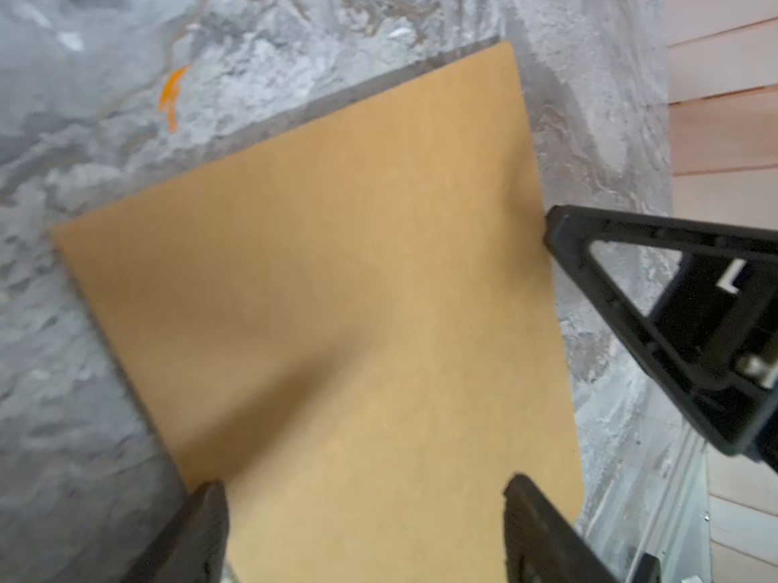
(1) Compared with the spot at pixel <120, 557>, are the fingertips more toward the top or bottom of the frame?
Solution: top
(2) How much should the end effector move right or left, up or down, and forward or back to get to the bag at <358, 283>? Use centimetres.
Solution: left by 0.2 cm, up by 2.2 cm, forward by 4.5 cm
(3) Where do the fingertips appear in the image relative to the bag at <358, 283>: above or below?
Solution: below
